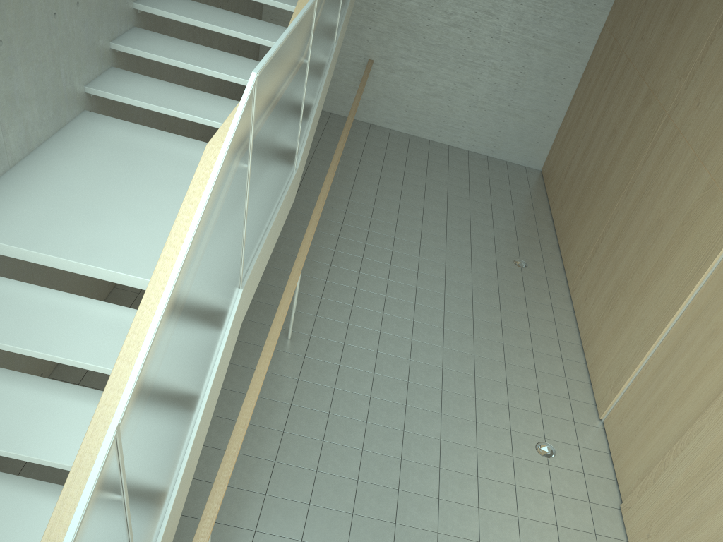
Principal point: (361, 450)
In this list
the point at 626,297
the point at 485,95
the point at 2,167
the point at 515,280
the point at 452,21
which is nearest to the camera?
the point at 2,167

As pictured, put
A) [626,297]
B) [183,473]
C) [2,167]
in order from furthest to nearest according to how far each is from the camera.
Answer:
[626,297], [2,167], [183,473]

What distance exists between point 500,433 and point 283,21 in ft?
24.0

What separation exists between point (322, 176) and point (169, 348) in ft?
22.0

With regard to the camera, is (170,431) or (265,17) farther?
(265,17)

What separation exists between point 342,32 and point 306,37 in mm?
2043

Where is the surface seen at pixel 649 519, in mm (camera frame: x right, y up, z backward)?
(2182, -519, -4538)

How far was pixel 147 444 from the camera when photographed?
206cm

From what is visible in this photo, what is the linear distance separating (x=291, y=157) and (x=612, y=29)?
6.57 m

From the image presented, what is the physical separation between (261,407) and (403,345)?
1.70 m

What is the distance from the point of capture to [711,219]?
4636 millimetres

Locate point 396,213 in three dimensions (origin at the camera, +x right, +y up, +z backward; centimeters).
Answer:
(45, 303, -766)

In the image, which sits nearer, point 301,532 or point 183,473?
point 183,473

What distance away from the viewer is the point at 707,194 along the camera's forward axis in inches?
188

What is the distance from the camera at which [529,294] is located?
7022 millimetres

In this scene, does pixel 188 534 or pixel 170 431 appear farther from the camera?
pixel 188 534

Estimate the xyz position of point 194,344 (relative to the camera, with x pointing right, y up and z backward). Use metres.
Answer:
(-0.67, 0.43, -2.41)

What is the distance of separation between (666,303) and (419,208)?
391cm

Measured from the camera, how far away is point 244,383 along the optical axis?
5.03 m

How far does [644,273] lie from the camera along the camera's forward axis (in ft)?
18.1

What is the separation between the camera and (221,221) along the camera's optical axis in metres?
2.38

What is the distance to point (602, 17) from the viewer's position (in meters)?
8.22

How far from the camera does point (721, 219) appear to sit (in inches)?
177
